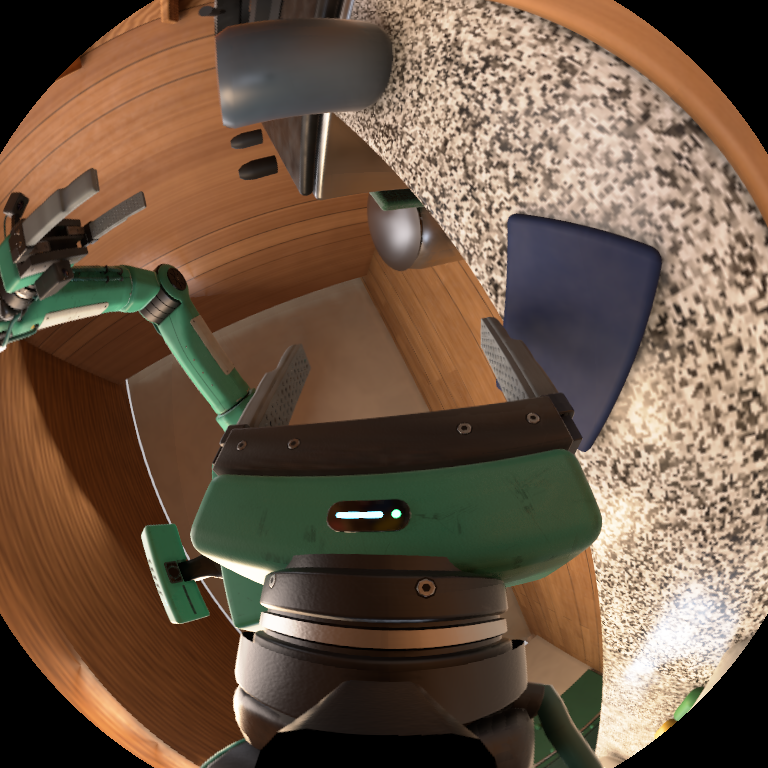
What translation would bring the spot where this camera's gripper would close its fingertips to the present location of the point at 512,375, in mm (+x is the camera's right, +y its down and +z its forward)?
(52, 21, -54)

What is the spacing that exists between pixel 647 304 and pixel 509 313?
8.9 centimetres

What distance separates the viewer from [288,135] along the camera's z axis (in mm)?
285

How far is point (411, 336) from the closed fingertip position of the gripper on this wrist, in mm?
2220

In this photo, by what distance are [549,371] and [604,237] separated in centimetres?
8.6

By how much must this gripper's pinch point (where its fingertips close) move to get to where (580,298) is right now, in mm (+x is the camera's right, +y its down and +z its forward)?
(93, -18, -58)

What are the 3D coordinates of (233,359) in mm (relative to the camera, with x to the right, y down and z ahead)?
(-1445, -235, 2308)

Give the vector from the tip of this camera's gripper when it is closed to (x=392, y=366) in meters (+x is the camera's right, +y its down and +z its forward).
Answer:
(0.079, -0.147, 2.489)

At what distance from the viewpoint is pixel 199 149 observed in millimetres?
665

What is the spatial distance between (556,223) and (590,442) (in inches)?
4.99

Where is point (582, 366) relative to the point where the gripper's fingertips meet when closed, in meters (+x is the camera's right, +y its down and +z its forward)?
(0.103, 0.015, -0.044)

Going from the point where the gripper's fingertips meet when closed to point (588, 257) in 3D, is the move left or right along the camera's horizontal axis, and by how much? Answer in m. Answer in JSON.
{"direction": "right", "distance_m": 0.091}

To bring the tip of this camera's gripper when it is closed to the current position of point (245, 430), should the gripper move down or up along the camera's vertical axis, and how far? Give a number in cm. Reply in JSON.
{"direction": "down", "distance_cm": 4.2}

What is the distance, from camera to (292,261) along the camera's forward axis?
1.860m

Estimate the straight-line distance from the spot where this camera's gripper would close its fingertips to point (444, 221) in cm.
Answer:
11.2

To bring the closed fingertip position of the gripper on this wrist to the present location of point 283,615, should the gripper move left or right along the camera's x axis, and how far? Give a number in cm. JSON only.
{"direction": "left", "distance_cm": 2.4}

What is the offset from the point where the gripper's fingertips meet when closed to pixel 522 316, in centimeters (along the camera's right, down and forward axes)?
(8.0, -1.6, -1.7)

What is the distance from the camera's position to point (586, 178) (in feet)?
0.247

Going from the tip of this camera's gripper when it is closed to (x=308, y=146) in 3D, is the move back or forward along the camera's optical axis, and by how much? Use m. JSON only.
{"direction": "forward", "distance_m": 0.103}

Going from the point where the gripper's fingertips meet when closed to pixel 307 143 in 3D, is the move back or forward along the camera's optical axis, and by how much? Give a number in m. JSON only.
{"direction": "forward", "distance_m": 0.098}
